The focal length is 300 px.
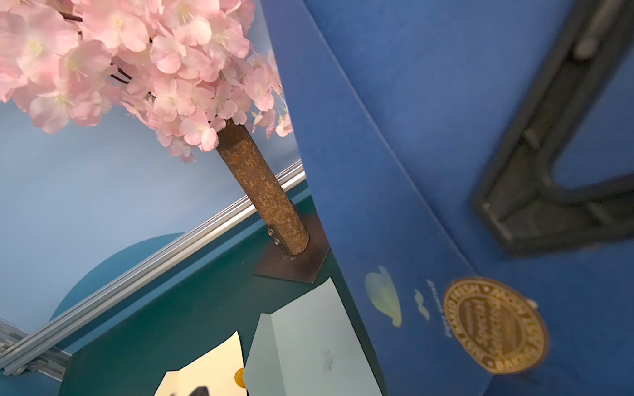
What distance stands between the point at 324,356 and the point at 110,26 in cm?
37.3

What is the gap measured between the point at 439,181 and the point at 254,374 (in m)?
0.372

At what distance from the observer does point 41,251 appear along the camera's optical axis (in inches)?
20.66

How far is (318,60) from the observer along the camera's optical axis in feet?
0.283

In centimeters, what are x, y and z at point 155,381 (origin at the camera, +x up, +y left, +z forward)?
(-26.9, 25.0, 47.2)

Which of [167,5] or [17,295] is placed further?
[17,295]

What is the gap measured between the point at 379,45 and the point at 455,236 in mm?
46

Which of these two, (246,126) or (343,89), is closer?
(343,89)

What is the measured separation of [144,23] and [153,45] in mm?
29

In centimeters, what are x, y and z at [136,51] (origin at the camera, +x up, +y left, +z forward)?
(10.9, 14.4, 26.0)

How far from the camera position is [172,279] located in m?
0.614

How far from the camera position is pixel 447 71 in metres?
0.065

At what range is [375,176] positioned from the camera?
8.2cm

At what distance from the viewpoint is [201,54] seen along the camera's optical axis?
9.24 inches

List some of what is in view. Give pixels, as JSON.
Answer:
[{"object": "gold seal", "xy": [494, 327]}]

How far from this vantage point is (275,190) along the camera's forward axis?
0.459m

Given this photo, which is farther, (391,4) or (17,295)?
(17,295)

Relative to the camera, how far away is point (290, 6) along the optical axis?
0.089 meters
